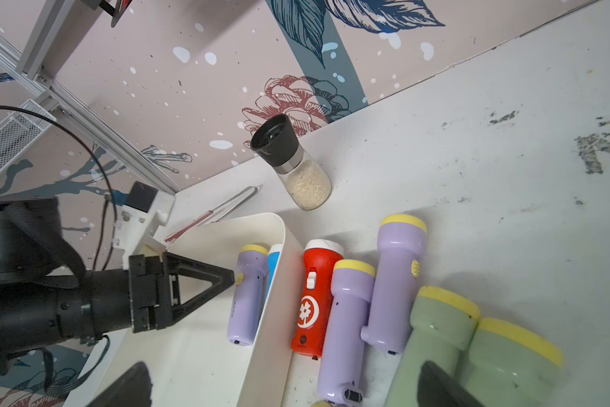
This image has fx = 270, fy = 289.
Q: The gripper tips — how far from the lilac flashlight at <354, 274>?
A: 18.3 centimetres
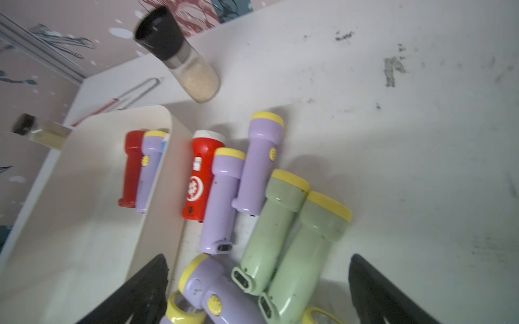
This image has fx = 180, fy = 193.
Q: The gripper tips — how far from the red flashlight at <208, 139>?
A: 18.9 centimetres
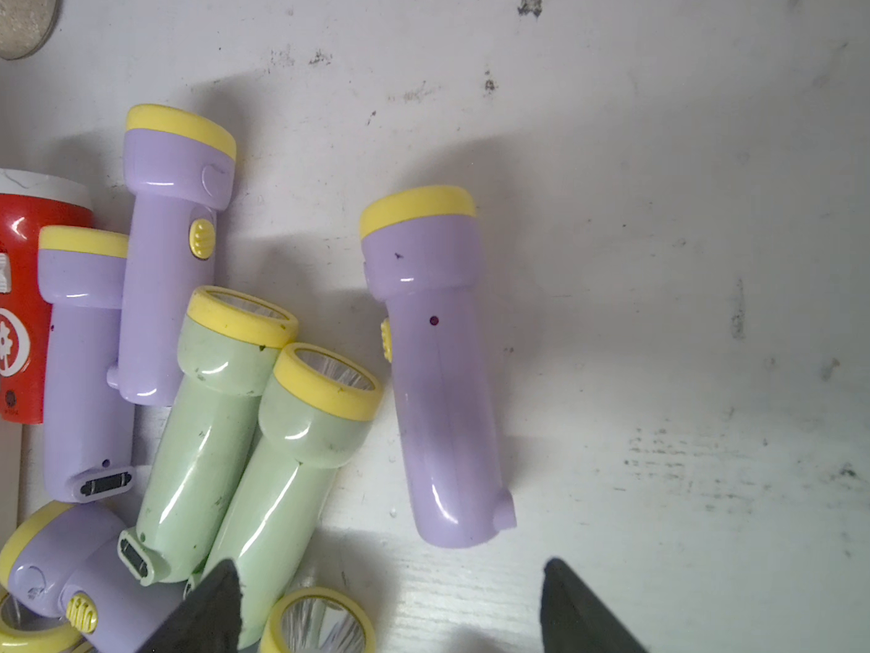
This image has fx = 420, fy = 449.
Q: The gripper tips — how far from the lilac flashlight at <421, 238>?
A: 9.7 centimetres
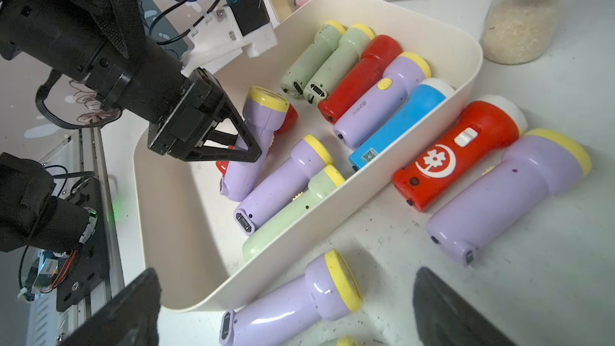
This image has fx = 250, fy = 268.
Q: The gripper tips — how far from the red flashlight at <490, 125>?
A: 22.5 centimetres
